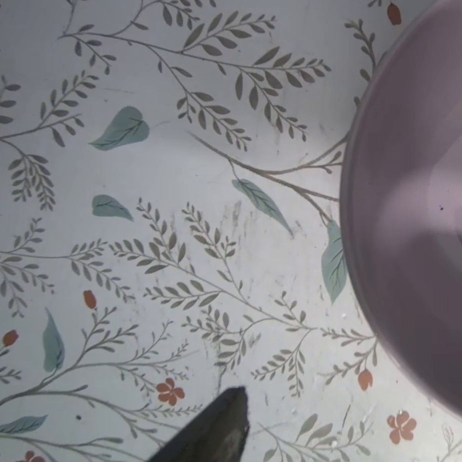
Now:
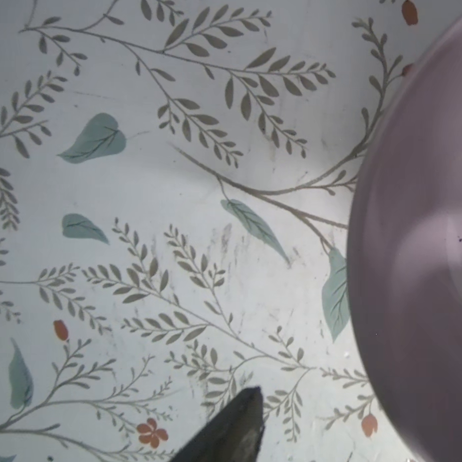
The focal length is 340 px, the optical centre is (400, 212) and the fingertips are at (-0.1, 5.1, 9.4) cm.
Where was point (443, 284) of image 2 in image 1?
[427, 248]
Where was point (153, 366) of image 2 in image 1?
[171, 330]
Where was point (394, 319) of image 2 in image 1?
[382, 280]
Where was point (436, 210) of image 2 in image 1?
[418, 180]
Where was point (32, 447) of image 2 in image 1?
[63, 407]
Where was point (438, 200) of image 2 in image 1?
[420, 171]
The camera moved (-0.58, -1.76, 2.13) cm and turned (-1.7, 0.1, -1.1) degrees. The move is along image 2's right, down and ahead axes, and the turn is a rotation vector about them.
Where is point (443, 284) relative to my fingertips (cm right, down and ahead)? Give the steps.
In image 1: (427, 248)
Lens distortion: small
With the camera's turn undone = (427, 248) rotated by (1.7, -0.1, 1.1) degrees = (426, 238)
Disparity in y = 238 - 284 = -46 px
Pixels from centre = 238 - 212 = 26 px
Depth = (focal length * move down - pixels from centre * move ahead) / disparity = (340 * (-1.76) - 26 * 2.13) / (-46) = (-598.4 - 55.38) / (-46) = -653.78 / (-46) = 14.2 cm
Right of the camera: about 1.8 cm
Down from the camera: about 2.8 cm
Offset = (right, down, depth) - fingertips = (1.8, 2.8, 14.2) - (-0.1, 5.1, 9.4) = (1.9, -2.3, 4.8) cm
Between the fingers? no
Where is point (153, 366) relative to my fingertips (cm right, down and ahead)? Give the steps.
In image 1: (171, 330)
Lens distortion: small
With the camera's turn undone = (171, 330) rotated by (1.7, -0.1, 1.1) degrees = (170, 315)
Disparity in y = 315 - 366 = -51 px
Pixels from centre = 315 - 212 = 103 px
Depth = (focal length * move down - pixels from centre * move ahead) / disparity = (340 * (-1.76) - 103 * 2.13) / (-51) = (-598.4 - 219.39) / (-51) = -817.79 / (-51) = 16.0 cm
Right of the camera: about -11.7 cm
Down from the camera: about 6.8 cm
Offset = (right, down, depth) - fingertips = (-11.7, 6.8, 16.0) - (-0.1, 5.1, 9.4) = (-11.6, 1.7, 6.6) cm
Between the fingers? no
